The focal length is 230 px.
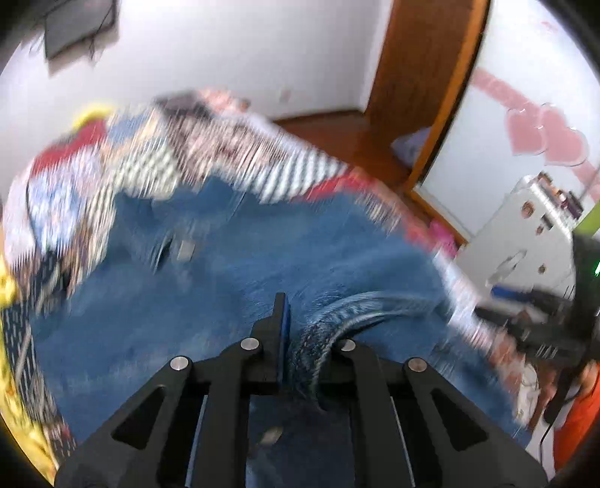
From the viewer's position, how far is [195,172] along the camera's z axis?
369 millimetres

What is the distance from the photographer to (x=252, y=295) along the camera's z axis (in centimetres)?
21.6

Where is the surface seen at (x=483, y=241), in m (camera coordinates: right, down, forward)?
(0.690, -0.004, 0.669)

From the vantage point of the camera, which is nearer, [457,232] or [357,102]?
[457,232]

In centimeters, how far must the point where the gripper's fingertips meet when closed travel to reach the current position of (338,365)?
6.0

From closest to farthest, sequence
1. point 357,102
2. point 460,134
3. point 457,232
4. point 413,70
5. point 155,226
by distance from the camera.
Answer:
point 155,226, point 460,134, point 457,232, point 413,70, point 357,102

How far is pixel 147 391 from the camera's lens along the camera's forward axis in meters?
0.047

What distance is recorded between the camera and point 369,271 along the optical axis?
20.0 centimetres

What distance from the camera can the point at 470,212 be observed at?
932mm

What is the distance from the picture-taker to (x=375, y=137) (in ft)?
5.570

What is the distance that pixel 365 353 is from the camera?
0.071 m

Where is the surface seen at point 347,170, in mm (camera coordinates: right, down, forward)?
(89, -136, 420)

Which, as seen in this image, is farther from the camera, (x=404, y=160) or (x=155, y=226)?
(x=404, y=160)

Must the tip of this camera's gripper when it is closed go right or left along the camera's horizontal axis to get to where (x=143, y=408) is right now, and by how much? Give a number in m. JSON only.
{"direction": "left", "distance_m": 0.046}

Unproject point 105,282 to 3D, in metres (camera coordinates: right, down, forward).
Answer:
(-0.219, 0.045, 0.187)

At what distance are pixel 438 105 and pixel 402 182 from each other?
28.46 inches

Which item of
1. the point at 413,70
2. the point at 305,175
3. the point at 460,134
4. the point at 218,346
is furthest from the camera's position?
the point at 413,70

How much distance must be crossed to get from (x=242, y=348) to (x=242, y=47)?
151.0 centimetres

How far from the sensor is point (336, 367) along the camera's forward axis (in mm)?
71

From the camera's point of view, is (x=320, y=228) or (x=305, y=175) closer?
(x=320, y=228)

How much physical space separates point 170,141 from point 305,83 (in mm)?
1474

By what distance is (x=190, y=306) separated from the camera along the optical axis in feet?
0.669

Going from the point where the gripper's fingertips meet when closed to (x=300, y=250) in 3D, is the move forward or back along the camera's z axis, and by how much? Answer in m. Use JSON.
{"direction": "forward", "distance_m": 0.123}

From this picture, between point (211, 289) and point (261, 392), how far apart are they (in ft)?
0.567

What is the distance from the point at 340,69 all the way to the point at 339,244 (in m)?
1.874

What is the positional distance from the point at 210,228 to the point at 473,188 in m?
1.148

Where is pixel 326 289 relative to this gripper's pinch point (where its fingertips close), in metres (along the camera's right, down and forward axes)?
(0.021, 0.003, 0.050)
